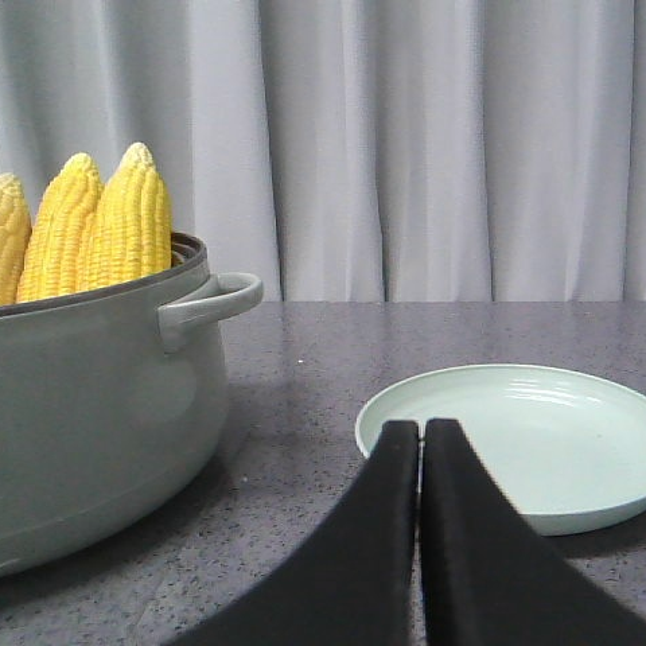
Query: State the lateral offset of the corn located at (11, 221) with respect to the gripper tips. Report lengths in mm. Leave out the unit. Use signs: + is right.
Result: -261
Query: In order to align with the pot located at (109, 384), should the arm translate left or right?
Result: left
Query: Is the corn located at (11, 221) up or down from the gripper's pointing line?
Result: down
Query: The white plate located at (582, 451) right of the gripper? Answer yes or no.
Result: yes
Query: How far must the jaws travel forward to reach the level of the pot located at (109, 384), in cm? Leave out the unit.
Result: 17.7
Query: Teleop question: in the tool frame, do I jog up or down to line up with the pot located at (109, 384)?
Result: down
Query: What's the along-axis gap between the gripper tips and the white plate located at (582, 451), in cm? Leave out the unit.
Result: 25.7
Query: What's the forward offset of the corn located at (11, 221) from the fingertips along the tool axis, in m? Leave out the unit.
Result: 0.324
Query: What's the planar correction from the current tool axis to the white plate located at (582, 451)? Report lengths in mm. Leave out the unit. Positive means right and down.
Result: 102, 168
